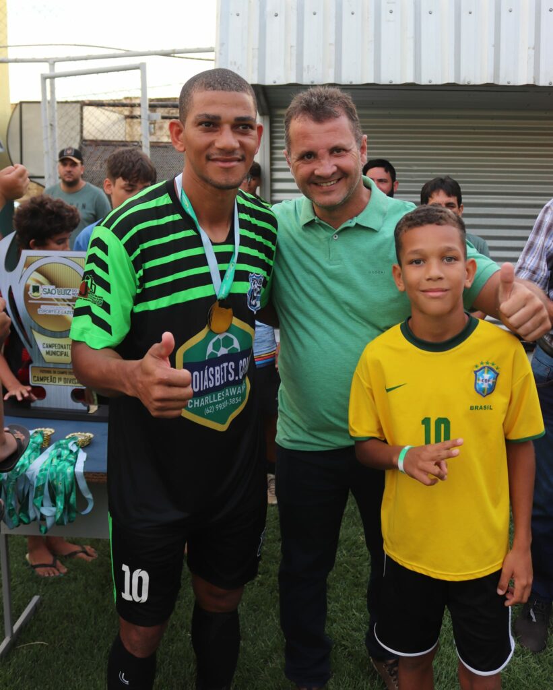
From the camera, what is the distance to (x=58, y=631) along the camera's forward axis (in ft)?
10.2

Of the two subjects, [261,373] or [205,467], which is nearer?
[205,467]

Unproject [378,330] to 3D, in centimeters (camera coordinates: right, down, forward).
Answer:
(34, -5, 216)

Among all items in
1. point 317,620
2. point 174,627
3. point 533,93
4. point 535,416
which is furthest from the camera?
point 533,93

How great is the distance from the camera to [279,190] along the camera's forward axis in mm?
5840

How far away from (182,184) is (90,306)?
0.47 metres

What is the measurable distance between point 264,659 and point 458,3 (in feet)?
15.4

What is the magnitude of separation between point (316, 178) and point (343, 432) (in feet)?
2.83

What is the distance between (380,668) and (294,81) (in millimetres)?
4098

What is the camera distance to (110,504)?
204 centimetres

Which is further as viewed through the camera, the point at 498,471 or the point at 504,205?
the point at 504,205

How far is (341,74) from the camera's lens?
5020 millimetres

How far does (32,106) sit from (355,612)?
6080 millimetres

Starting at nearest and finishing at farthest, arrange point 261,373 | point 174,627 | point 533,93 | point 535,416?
point 535,416 → point 174,627 → point 261,373 → point 533,93

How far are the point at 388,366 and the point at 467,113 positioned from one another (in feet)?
14.6

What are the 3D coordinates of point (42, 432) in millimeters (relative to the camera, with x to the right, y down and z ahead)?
(-928, 346, 2584)

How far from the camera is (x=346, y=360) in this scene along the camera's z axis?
2.17 m

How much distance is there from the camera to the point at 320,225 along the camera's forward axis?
2.20 metres

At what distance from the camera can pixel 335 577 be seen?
357 cm

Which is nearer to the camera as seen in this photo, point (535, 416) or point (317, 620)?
point (535, 416)

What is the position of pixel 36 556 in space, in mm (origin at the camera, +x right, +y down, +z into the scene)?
(-1362, 1196, 3684)

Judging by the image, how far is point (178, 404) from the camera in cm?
154

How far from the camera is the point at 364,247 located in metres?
2.15
